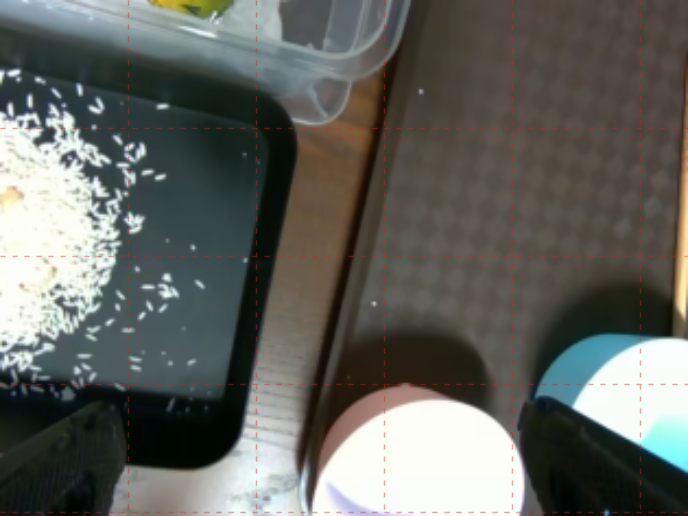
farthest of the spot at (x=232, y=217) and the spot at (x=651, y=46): The spot at (x=651, y=46)
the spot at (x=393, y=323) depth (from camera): 283 mm
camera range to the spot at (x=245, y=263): 257 mm
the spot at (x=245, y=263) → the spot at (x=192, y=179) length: 53 mm
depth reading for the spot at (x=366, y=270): 274 mm
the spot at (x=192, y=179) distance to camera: 245 mm
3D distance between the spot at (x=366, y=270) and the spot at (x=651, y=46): 227 mm
